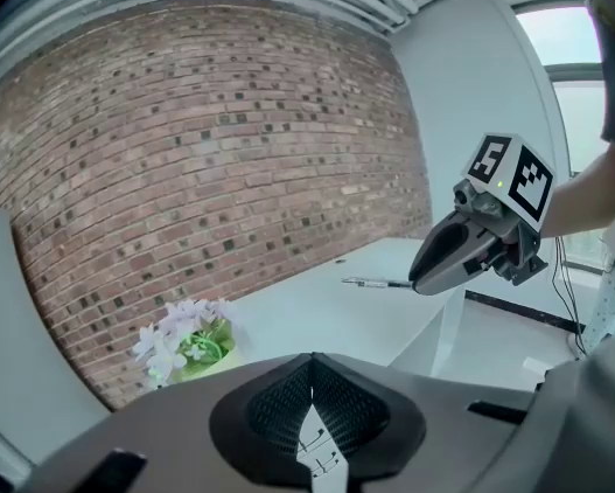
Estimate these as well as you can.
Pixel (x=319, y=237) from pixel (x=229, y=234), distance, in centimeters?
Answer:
45 centimeters
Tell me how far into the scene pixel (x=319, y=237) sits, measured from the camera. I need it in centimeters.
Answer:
95 centimeters
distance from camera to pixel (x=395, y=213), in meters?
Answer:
1.24 meters
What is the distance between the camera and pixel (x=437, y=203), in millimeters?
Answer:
1464 millimeters
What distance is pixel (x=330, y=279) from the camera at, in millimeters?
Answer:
735 millimeters
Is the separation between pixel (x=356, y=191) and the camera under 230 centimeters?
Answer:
yes
